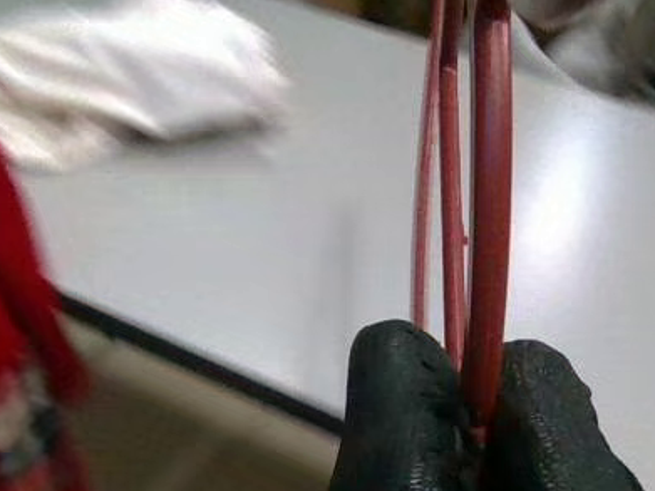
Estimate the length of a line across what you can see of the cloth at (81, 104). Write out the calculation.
True size ≈ 10.0 cm
Endpoints: (78, 11), (83, 163)
Size in the image = √((83 - 78)² + (163 - 11)²) = 152 px
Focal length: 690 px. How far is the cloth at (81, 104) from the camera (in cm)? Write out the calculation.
Depth = focal length × true size / size in the image = 690 × 10.0 / 152 = 45.4 cm
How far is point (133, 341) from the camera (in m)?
0.316
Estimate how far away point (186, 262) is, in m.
0.356
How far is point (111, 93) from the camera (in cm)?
43.9
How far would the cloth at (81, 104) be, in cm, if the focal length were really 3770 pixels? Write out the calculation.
Depth = focal length × true size / size in the image = 3770 × 10.0 / 152 = 248.0 cm
